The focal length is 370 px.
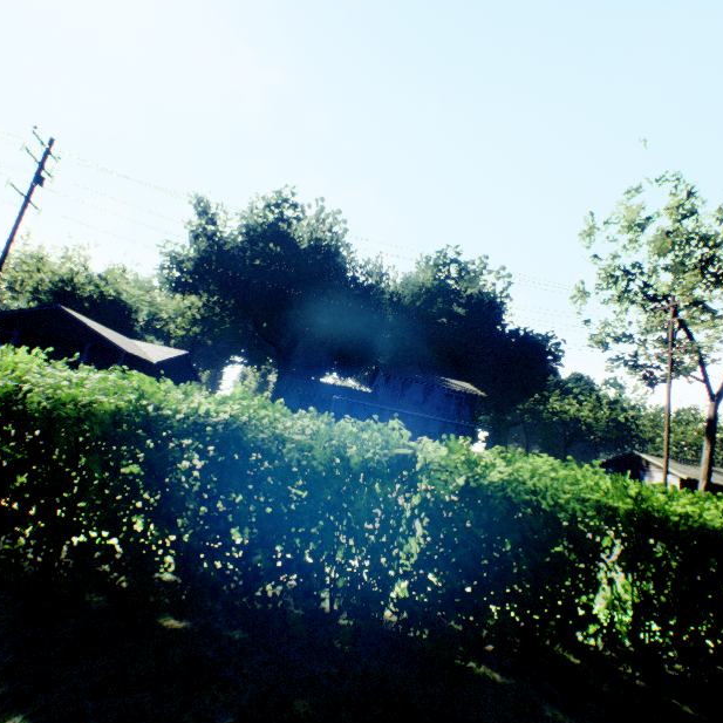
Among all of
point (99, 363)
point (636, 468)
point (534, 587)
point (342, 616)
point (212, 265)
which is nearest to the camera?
point (534, 587)

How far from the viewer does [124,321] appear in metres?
59.5

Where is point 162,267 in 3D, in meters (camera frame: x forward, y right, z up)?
(56.41, -29.95, 14.08)

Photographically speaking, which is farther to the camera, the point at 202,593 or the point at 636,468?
the point at 636,468

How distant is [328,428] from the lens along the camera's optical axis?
142 inches

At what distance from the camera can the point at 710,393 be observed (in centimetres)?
2409

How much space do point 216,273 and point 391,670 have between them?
58.3 m

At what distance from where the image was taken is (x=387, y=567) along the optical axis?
324 centimetres

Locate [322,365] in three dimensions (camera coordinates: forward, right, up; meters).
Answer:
(62.20, -6.45, -0.58)

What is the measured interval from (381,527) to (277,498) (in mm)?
910

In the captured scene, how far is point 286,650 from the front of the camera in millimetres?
2850

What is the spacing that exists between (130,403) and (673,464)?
5251 centimetres

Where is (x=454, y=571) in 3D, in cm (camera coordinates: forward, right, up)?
(300, 74, -168)

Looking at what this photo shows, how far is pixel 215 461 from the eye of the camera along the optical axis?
9.83ft

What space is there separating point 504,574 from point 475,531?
52 centimetres

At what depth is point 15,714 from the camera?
1863 millimetres

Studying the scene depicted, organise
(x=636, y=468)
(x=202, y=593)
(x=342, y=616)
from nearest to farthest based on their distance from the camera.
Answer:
(x=202, y=593)
(x=342, y=616)
(x=636, y=468)

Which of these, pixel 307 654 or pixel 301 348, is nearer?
pixel 307 654

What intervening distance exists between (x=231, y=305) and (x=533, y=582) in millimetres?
63206

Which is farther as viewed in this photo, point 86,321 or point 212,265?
point 212,265

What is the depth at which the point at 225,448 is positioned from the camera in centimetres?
302

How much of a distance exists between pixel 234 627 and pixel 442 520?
1900 mm

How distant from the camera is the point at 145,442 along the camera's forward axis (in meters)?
3.09
